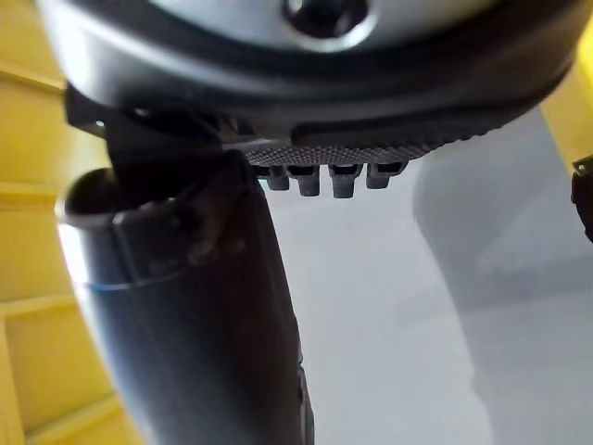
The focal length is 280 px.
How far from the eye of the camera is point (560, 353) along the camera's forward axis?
0.151 m

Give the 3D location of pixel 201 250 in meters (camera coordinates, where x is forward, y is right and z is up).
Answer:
(0.066, -0.024, -0.006)

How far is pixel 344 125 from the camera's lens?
0.064 meters

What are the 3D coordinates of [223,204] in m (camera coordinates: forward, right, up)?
(0.070, -0.020, 0.005)

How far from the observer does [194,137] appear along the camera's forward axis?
67 millimetres

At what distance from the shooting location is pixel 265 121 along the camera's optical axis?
65mm

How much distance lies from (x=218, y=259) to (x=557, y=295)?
184mm

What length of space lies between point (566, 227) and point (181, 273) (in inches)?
7.58

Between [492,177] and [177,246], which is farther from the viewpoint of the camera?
[492,177]

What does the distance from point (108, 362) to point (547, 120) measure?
0.226 meters

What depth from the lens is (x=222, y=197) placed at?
69 mm

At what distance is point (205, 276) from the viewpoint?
0.222 ft

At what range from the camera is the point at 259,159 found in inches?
3.38

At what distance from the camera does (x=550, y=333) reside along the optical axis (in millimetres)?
154

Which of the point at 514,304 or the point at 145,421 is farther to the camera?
the point at 514,304

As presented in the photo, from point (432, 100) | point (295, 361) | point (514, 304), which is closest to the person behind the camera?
point (432, 100)

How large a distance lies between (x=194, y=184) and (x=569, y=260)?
19.3 cm

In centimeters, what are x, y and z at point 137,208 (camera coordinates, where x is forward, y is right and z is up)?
(6.1, -3.6, 0.4)

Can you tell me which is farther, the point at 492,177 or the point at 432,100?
the point at 492,177

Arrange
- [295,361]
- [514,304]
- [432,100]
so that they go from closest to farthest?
[432,100], [295,361], [514,304]

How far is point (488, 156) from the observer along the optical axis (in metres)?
0.164

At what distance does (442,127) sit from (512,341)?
155 millimetres

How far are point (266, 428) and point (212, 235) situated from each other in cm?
6.0
